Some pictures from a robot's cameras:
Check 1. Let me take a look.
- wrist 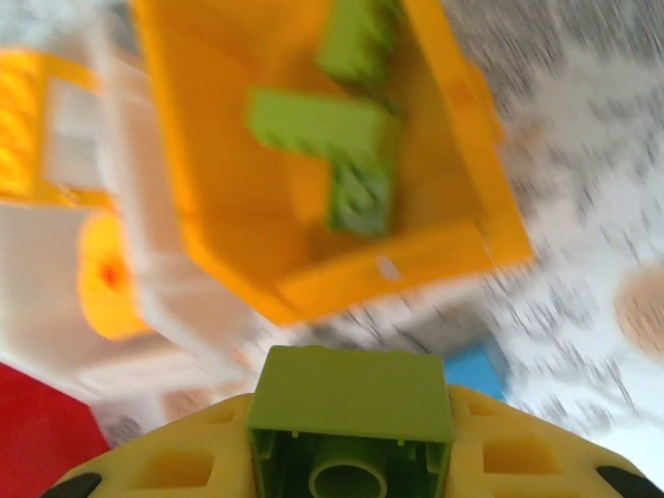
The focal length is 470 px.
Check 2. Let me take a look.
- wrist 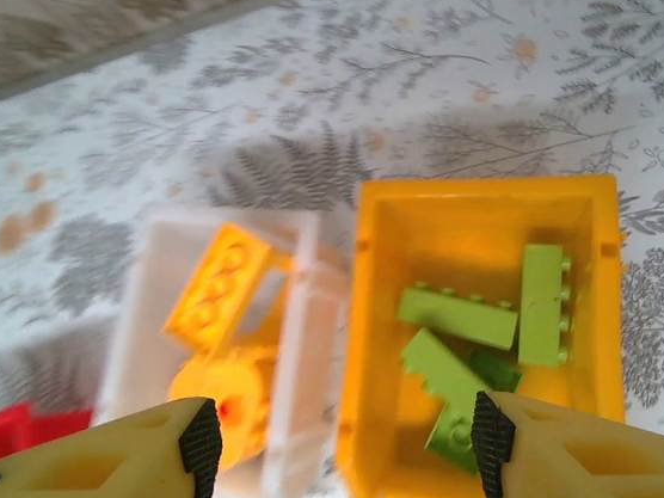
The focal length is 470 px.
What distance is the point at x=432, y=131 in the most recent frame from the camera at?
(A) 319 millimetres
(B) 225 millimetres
A
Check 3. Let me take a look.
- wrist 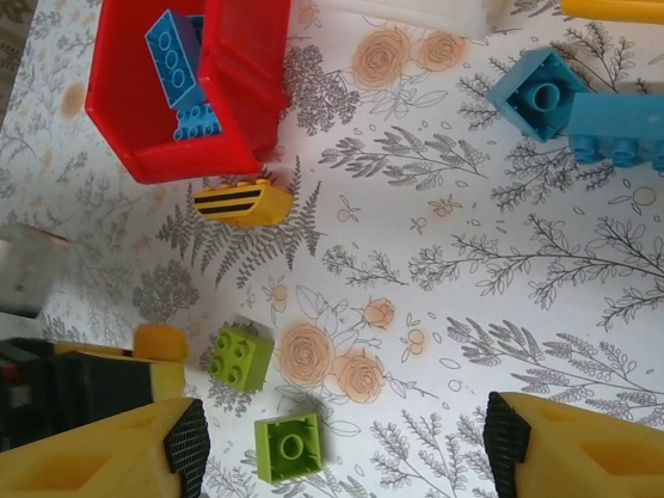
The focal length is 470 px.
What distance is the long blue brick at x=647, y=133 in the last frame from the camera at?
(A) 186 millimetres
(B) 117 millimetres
A
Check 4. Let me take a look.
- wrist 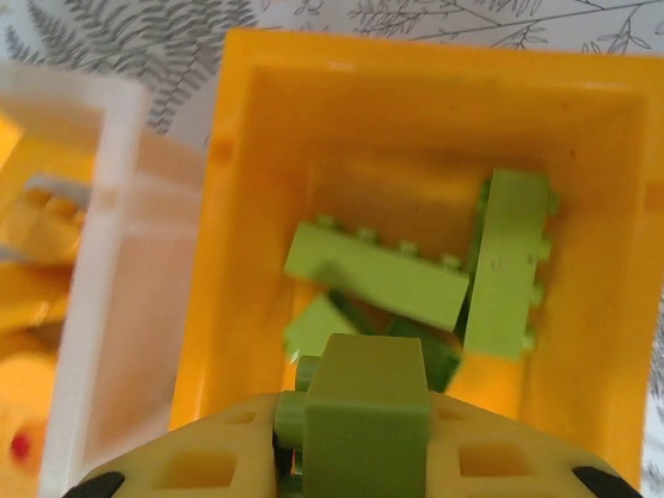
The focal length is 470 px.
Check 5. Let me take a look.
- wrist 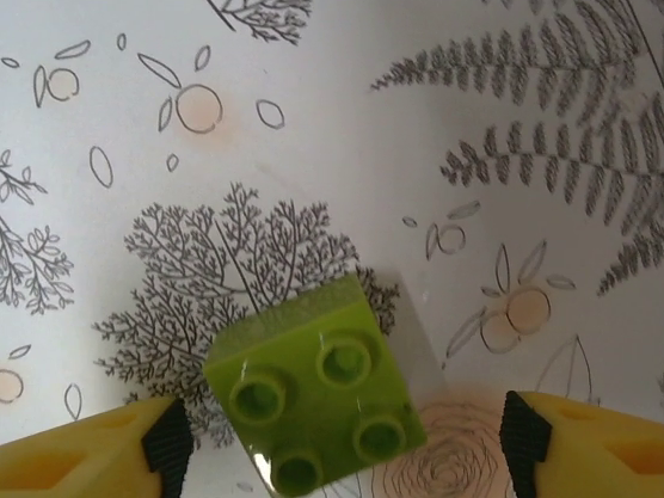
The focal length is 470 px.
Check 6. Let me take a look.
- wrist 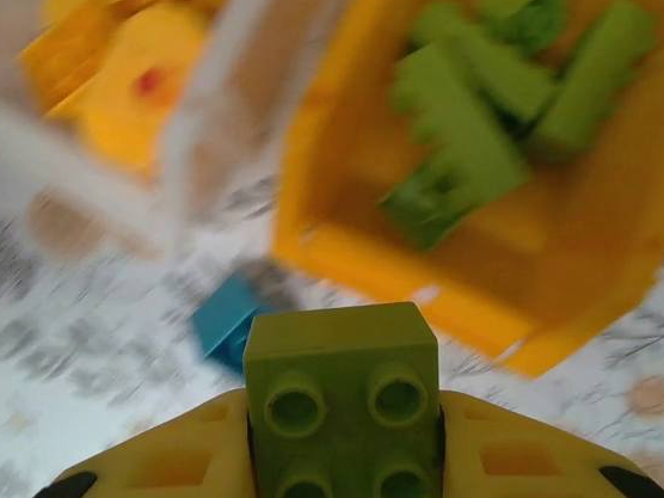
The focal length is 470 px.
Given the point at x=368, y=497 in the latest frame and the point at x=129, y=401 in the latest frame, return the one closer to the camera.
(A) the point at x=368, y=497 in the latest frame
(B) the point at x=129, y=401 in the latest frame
A
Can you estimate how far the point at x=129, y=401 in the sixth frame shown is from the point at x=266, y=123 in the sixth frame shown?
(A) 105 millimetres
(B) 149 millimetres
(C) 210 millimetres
B
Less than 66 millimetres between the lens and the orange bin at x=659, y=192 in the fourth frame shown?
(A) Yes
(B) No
B
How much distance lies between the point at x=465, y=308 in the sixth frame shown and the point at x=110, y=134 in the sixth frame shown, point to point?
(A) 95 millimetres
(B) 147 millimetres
B
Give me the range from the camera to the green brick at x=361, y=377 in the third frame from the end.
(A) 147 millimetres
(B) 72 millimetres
B
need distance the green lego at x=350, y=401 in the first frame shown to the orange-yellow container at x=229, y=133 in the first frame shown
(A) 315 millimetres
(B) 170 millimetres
B
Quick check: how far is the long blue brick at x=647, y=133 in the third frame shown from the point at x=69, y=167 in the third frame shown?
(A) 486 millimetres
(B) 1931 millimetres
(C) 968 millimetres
A
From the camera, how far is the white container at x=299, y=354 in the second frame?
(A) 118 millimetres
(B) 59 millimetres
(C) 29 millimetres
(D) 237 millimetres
D
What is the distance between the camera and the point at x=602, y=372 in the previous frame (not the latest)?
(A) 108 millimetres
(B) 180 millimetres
A
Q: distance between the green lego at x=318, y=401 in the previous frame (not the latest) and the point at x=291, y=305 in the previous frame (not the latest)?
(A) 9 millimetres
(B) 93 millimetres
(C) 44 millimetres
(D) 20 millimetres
D
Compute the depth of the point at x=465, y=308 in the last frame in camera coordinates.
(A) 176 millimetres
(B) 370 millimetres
A
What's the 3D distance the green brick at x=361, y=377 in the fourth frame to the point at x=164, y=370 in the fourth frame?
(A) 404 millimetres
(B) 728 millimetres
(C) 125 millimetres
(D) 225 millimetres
C
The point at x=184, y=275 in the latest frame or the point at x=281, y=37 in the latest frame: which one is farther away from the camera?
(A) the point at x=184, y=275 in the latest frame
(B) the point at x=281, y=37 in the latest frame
A
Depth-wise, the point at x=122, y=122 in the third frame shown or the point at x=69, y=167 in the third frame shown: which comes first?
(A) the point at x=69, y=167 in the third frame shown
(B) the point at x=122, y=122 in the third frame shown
B
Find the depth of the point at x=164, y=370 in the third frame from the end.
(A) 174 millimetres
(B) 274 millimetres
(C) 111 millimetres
A
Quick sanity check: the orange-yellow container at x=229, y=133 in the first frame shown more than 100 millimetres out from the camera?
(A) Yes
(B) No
A
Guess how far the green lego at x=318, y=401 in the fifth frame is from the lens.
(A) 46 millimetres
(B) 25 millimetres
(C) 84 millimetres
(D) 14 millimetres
C
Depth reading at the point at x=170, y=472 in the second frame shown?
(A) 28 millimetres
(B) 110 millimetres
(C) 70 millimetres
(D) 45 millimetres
C
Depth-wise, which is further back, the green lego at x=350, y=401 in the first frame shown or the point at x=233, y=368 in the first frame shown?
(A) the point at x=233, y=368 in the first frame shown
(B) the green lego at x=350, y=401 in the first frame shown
A
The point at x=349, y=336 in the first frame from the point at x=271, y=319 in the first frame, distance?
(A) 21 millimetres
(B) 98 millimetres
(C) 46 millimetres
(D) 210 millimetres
C
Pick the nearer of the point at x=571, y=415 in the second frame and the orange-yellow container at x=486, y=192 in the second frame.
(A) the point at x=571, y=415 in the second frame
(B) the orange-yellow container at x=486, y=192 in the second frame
A
